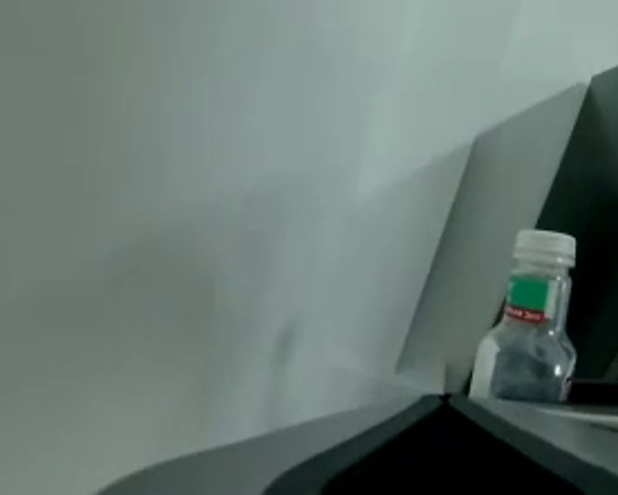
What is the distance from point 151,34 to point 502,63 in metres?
0.50

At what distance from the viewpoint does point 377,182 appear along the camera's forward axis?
53.6cm

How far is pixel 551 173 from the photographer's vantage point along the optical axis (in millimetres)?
483

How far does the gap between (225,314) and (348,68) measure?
0.26m

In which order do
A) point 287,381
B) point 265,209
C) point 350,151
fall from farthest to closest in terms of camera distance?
point 287,381, point 350,151, point 265,209

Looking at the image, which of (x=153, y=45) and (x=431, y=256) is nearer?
(x=153, y=45)

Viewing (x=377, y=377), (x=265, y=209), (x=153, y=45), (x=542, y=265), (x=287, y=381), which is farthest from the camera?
(x=377, y=377)

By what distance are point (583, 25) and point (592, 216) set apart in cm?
37.3

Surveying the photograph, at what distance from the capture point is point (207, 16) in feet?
0.50

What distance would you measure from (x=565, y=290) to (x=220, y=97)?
23.3cm

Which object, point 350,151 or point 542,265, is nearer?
point 542,265

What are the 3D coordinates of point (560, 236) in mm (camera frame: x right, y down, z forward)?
(148, -6, 164)

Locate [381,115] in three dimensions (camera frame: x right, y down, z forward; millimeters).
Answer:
(105, -208, 502)

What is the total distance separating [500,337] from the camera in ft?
0.59

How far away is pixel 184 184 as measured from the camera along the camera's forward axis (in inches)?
7.51

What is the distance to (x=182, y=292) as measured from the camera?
22.1cm

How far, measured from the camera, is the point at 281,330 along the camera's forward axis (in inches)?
16.39

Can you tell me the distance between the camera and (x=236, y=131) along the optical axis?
214mm

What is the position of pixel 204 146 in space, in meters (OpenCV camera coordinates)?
(-0.060, -0.055, 0.194)

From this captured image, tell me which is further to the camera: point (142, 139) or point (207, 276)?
point (207, 276)

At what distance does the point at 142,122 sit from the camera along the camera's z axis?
148 millimetres

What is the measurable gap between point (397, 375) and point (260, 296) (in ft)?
1.36

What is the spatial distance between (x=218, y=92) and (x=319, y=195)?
8.43 inches
